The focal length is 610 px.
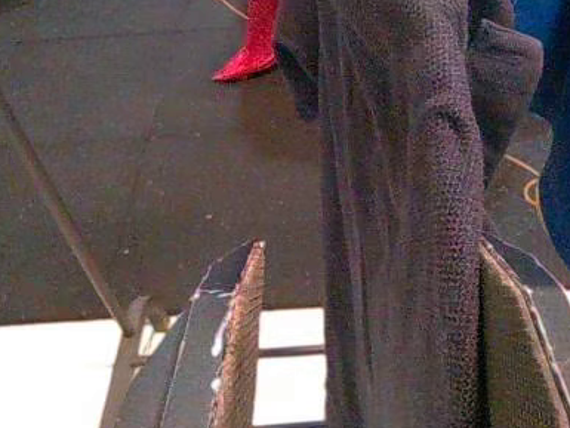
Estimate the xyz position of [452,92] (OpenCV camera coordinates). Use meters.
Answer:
(0.024, -0.017, 0.085)

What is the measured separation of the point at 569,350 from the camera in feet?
0.240

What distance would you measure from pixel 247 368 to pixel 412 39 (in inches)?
2.23

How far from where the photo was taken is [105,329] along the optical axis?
98.9 cm

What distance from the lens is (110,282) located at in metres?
1.019

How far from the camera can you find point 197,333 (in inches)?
3.24

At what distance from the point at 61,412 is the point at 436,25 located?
38.02 inches

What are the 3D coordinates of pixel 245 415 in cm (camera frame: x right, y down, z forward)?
(-0.5, 2.8, 8.8)

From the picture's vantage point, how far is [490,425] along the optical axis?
8.5cm

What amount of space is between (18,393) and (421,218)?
3.267 feet

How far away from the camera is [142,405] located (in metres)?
0.076

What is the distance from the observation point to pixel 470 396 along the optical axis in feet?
0.286

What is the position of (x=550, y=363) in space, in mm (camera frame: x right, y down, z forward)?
(32, 18, 73)

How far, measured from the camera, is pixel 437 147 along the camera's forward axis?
0.283 ft

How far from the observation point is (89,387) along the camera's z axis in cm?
95.0

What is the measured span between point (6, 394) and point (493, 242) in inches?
39.87
